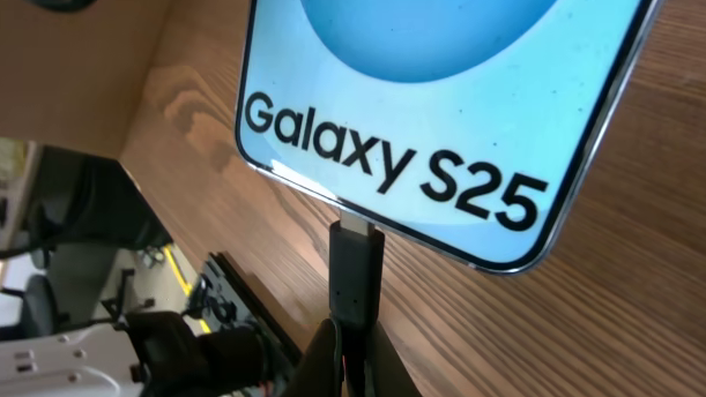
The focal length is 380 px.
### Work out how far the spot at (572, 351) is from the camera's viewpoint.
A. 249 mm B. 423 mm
A. 249 mm

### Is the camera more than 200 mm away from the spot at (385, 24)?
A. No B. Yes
A. No

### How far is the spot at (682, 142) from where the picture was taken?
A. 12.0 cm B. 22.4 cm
B. 22.4 cm

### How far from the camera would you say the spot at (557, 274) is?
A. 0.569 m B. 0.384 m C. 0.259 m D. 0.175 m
C. 0.259 m

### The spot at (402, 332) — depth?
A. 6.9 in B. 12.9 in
B. 12.9 in

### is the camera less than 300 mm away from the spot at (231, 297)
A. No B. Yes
A. No

